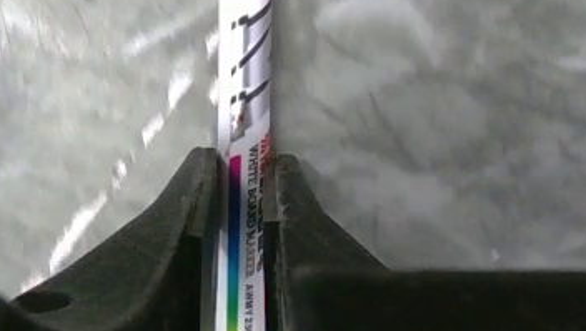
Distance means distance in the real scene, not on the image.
- direct distance pixel x=167, y=50–pixel x=382, y=190: 2 inches.
- farther target (pixel x=510, y=245, pixel x=566, y=0): Pixel x=510, y=245.
- pixel x=39, y=113 camera depth: 6 inches.
- distance camera to pixel x=478, y=178: 6 inches.
- pixel x=382, y=190 distance to camera: 6 inches.
- pixel x=167, y=50 distance from lens: 6 inches.
- real distance pixel x=478, y=178 to pixel x=39, y=113: 4 inches.
